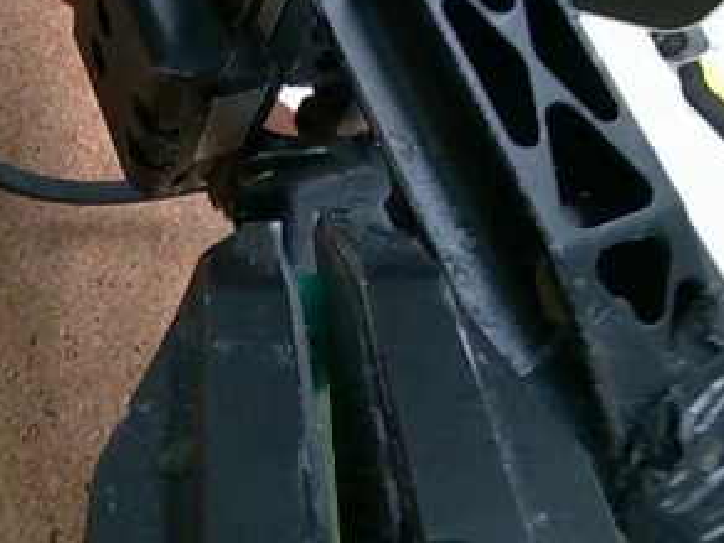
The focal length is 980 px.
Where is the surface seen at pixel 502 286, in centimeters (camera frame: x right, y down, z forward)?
(1.3, 0.1, 9.5)

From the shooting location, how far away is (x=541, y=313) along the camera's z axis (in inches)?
3.71

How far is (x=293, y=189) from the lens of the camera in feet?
0.457

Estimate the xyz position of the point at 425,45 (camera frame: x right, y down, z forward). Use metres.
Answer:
(0.006, -0.023, 0.099)

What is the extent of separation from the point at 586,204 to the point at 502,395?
32mm

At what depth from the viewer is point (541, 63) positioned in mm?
102

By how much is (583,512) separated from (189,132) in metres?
0.074

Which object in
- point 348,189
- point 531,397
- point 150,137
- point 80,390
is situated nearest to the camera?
point 531,397

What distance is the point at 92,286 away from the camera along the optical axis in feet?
0.692

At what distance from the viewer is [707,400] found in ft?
0.305

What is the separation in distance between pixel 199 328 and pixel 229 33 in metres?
0.049

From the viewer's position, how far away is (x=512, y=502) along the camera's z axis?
6.5 cm

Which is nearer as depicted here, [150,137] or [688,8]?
[150,137]

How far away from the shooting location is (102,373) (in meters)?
0.204

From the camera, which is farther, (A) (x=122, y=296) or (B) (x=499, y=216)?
(A) (x=122, y=296)

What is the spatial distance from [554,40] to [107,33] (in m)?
0.057

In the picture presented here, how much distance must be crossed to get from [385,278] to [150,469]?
24mm

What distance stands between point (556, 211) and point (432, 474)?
0.036 metres

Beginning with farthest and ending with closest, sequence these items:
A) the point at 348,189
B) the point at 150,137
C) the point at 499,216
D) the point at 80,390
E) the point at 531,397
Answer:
the point at 80,390
the point at 348,189
the point at 150,137
the point at 499,216
the point at 531,397

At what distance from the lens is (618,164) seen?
9.6 centimetres

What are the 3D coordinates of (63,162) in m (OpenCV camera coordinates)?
(-0.068, -0.024, 0.218)

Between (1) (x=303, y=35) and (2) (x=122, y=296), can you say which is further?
(2) (x=122, y=296)

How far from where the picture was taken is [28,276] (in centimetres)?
19.8
